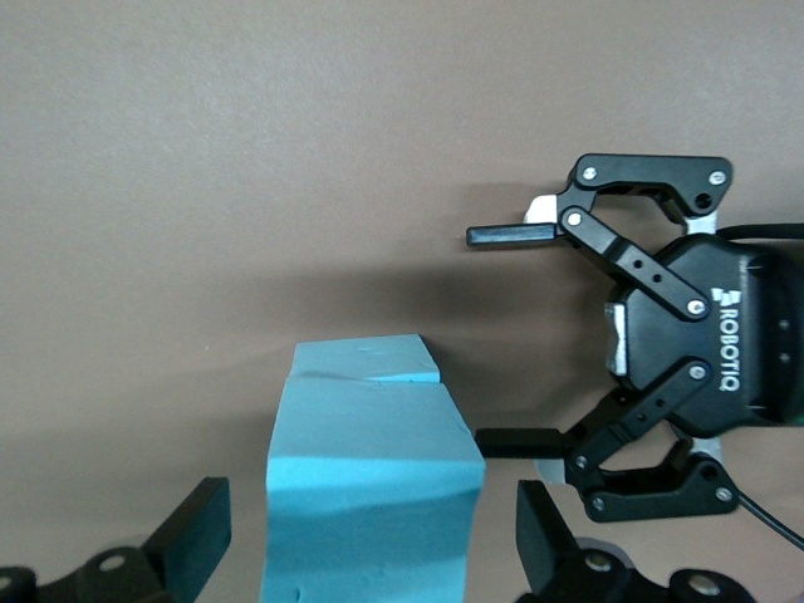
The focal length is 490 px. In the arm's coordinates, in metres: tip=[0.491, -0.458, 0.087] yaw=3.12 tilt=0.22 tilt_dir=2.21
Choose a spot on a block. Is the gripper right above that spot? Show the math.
Block: at (374, 480)
Where the gripper would land: (375, 491)
Gap right in the image: about -0.002 m
Gap up in the image: about 0.025 m
Image right, in the arm's axes = (cos(yaw), sin(yaw)) = (cos(3.12), sin(3.12)) = (-1.000, 0.022)
Image up, in the arm's axes = (-sin(yaw), cos(yaw)) = (-0.022, -1.000)
Move = gap right * image right + gap up * image up = -0.002 * (-1.000, 0.022) + 0.025 * (-0.022, -1.000) = (0.001, -0.025) m
Target = tip + move = (0.491, -0.458) + (0.001, -0.025) = (0.492, -0.483) m
Length of the move = sqrt(0.001^2 + (-0.025)^2) = 0.025 m
Lined up (within 0.02 m)? 0.025 >= 0.02, so no
